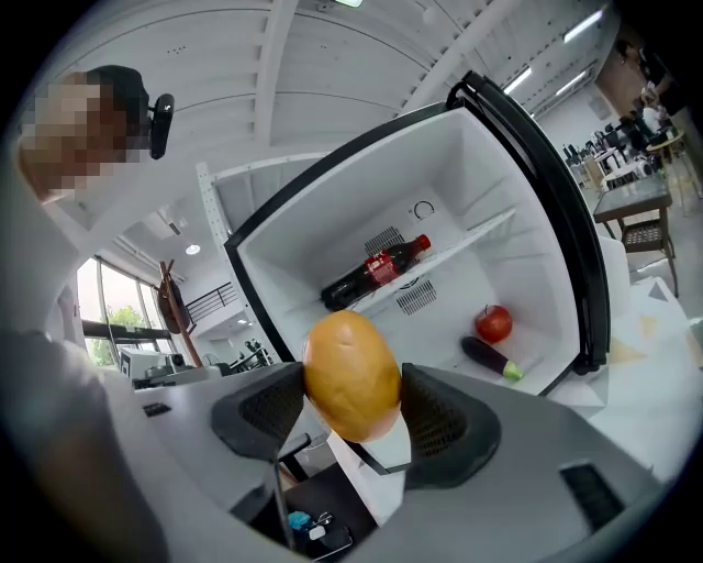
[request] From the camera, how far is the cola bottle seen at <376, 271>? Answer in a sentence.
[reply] The cola bottle seen at <376, 271> sits 300 millimeters from the camera.
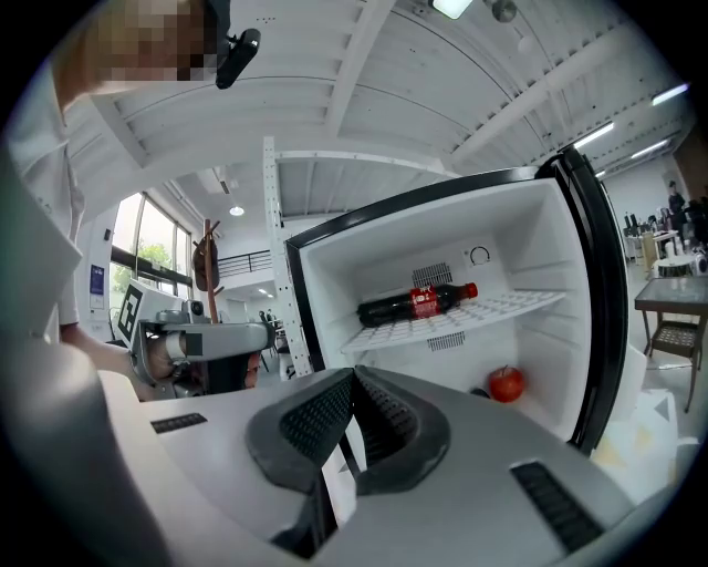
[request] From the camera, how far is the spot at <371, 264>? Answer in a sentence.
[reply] The spot at <371, 264> sits 384 millimeters from the camera.
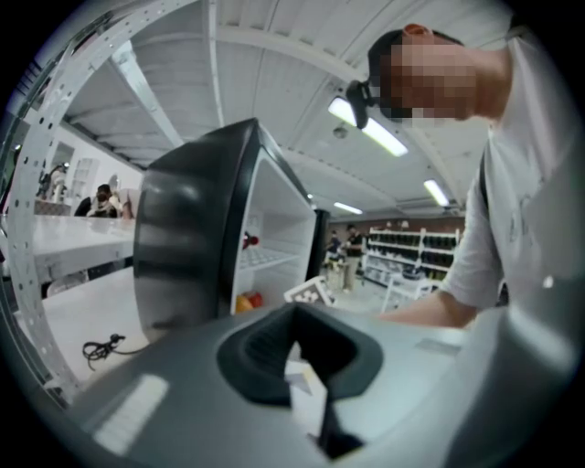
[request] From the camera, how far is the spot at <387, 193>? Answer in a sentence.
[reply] The spot at <387, 193> sits 3516 millimeters from the camera.
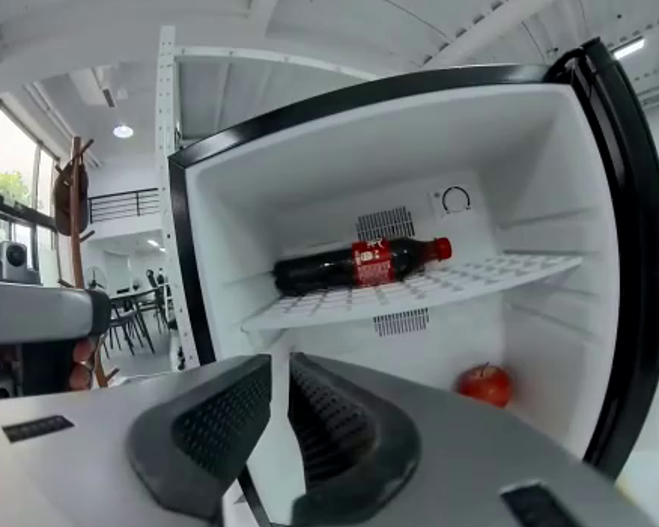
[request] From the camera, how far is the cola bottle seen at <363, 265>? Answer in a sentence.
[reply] The cola bottle seen at <363, 265> sits 290 millimeters from the camera.
